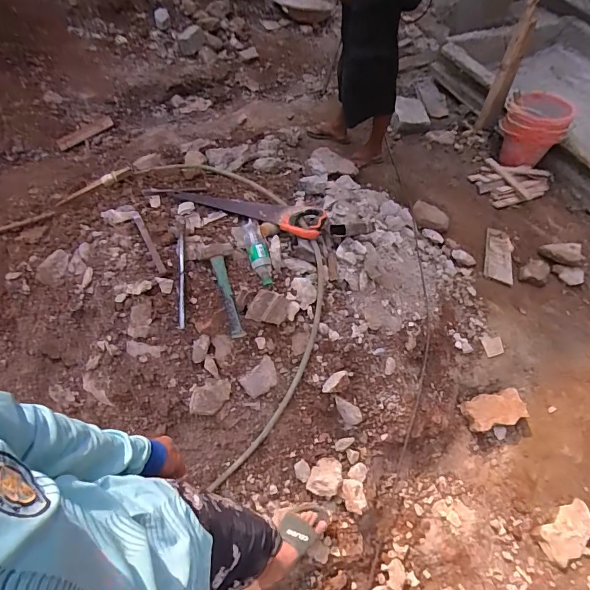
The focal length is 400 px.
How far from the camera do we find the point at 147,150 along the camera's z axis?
223.7cm

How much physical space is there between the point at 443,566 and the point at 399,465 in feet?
1.063

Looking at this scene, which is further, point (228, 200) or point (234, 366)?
point (228, 200)

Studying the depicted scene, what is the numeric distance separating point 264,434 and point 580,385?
1.235 meters

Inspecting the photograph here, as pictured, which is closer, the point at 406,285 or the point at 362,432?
the point at 362,432

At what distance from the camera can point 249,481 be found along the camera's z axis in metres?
1.241

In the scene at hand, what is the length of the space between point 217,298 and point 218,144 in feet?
4.534

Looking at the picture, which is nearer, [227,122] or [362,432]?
[362,432]

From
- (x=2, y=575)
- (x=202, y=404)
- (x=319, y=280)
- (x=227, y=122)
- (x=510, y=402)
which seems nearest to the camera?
(x=2, y=575)

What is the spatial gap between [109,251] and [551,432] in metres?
1.650

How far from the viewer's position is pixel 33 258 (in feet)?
4.056

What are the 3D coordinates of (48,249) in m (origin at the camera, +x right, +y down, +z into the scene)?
(-0.753, -0.139, 1.228)

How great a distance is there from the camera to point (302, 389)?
4.135 feet

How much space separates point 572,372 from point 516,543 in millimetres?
674

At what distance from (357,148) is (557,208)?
1.068 metres

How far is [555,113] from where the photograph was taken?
1.955 meters

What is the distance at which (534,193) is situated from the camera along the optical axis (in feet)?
6.916

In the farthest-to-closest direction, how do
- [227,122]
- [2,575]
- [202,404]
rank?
[227,122]
[202,404]
[2,575]

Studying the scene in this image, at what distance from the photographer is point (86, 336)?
3.888ft

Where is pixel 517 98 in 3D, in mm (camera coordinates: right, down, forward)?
(1081, -954, 1998)

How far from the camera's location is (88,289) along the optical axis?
1.133 meters

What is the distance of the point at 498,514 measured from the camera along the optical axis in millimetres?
1377

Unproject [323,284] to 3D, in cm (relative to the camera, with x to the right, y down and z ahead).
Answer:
(9.0, -3.3, 130.1)
